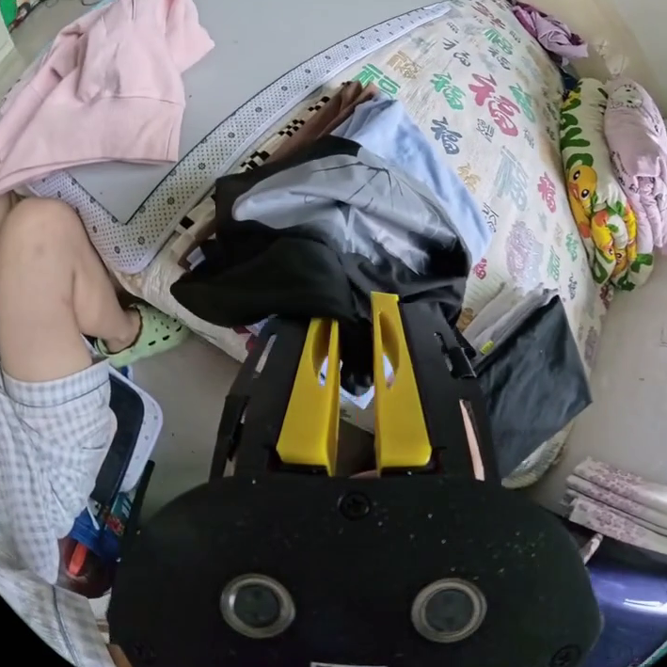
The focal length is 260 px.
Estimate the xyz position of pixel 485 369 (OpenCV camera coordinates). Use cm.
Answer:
(38.9, 10.0, 60.6)

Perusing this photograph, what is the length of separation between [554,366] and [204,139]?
3.584 ft

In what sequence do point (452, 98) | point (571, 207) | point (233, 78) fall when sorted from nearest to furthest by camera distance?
point (233, 78), point (452, 98), point (571, 207)

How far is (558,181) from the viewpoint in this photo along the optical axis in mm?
900

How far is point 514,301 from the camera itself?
76.7 cm

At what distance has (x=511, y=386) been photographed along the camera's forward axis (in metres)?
0.60

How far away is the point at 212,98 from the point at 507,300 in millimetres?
1021

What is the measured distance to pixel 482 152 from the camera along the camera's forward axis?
66.4cm

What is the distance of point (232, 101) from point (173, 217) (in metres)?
0.29

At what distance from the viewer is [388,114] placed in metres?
0.39

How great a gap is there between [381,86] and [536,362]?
907 millimetres

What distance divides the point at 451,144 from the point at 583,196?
974 millimetres

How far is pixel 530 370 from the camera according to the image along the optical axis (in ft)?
2.01

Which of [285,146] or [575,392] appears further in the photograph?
[575,392]

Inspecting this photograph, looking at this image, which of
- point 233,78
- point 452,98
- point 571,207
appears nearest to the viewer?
point 233,78

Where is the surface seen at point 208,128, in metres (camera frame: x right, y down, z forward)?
(-0.272, -0.411, 0.407)

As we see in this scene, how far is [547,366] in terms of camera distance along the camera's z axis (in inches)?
24.59

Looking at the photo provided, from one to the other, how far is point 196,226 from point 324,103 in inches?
16.10

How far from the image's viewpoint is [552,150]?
0.88m

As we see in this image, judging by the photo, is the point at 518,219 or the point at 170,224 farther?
the point at 518,219

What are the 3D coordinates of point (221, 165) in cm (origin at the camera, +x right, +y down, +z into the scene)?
(-23.2, -32.7, 43.4)

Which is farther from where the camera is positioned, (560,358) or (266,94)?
(560,358)

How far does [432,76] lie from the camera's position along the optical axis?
56.6cm
